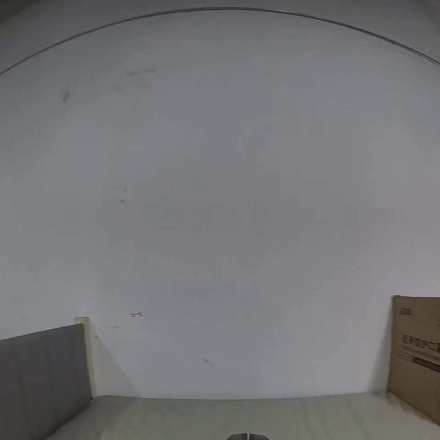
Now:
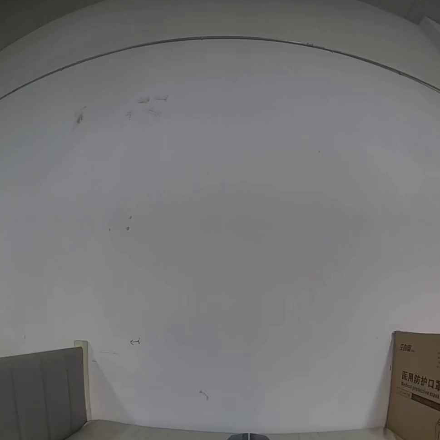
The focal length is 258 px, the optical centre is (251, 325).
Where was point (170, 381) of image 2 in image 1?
[174, 351]
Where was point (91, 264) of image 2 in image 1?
[88, 239]
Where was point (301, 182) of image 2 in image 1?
[298, 149]
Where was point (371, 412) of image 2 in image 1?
[373, 376]
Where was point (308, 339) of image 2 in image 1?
[309, 304]
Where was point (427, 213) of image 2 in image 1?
[424, 180]
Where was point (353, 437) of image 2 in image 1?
[356, 400]
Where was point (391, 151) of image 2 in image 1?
[387, 119]
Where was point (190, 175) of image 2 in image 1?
[185, 145]
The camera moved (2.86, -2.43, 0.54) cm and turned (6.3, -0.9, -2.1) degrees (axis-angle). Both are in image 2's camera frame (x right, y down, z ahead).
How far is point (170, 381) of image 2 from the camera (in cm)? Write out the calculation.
Match in image 1: (174, 351)
Lens distortion: small
Without the rotation = (174, 351) rotated by (-6.3, 0.9, 2.1) degrees = (176, 377)
Shift in x = 176 − 170 = 6 px, too small to triangulate
Estimated depth ≈ 113.4 cm
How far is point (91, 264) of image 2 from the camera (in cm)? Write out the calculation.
Match in image 1: (88, 239)
Lens distortion: too large to triangulate
Estimated depth ≈ 111.3 cm
